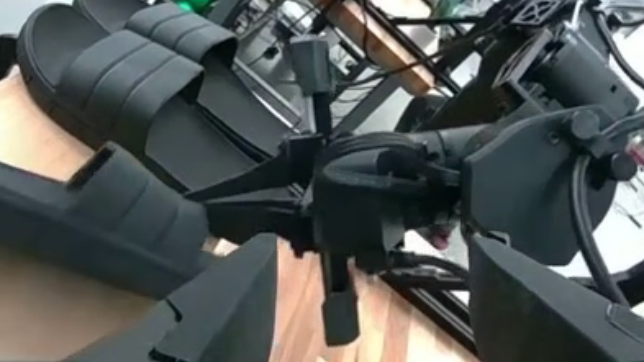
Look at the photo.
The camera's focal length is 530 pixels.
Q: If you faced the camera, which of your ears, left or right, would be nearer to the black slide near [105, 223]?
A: right
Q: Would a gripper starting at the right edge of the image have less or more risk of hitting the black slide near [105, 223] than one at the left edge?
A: less
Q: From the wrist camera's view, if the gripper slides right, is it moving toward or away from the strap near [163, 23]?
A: away from
